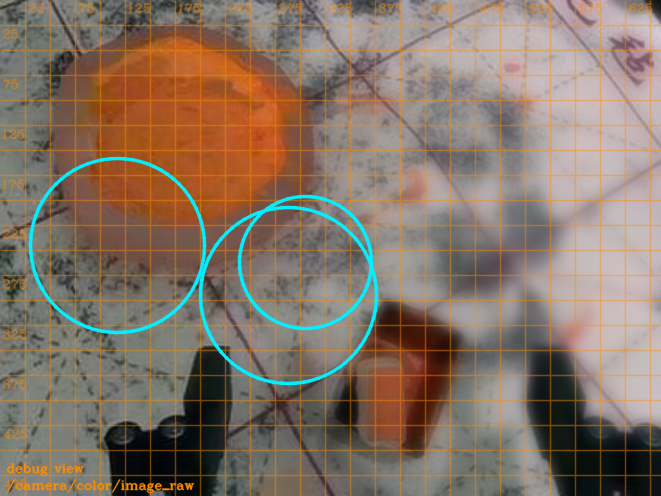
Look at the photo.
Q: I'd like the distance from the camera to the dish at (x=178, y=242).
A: The camera is 24.7 cm from the dish at (x=178, y=242).
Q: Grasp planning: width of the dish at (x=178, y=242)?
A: Around 9.2 cm across.
